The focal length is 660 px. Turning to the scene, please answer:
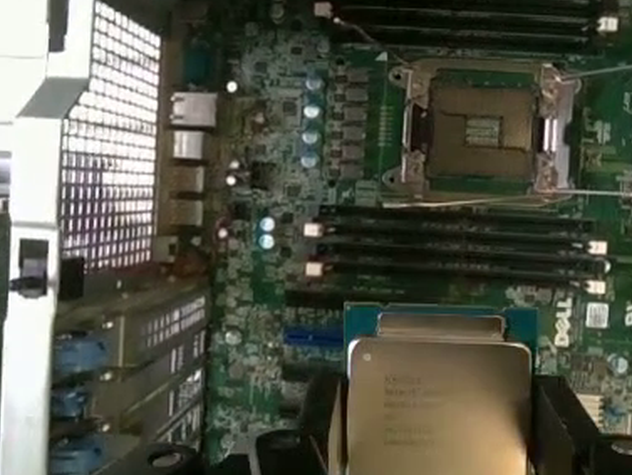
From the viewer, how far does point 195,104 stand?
34.1cm

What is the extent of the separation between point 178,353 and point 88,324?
7.6 cm

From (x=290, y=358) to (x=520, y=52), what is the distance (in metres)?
0.209

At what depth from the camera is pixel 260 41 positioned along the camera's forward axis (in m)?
0.364

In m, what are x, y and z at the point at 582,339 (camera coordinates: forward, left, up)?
(0.346, -0.144, -0.055)

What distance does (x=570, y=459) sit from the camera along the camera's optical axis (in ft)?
0.366

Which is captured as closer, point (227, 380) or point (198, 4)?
point (198, 4)

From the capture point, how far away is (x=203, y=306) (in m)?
0.364

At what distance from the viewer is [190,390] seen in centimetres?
35.6

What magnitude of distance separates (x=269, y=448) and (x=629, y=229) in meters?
0.291

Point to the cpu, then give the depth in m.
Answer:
(436, 417), 0.141 m

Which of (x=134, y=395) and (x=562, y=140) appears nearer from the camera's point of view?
(x=134, y=395)

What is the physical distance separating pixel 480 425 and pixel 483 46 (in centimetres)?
25.4

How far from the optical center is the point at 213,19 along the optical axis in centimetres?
36.2

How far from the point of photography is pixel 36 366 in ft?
0.751

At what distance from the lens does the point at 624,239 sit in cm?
34.0

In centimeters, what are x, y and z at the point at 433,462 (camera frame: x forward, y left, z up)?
(14.2, -2.5, -4.8)
